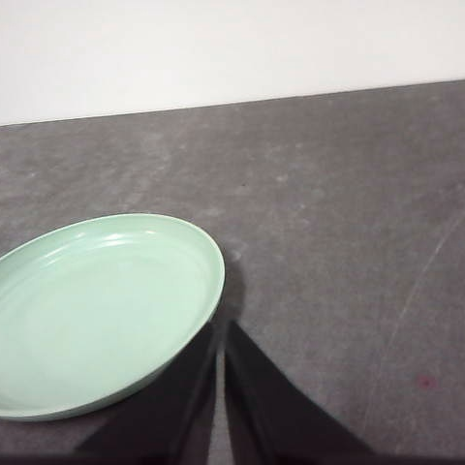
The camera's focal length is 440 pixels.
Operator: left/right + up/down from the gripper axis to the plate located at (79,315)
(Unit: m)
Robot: left by 0.101 m; down by 0.100 m
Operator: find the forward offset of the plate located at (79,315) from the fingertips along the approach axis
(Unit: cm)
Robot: 17.0 cm
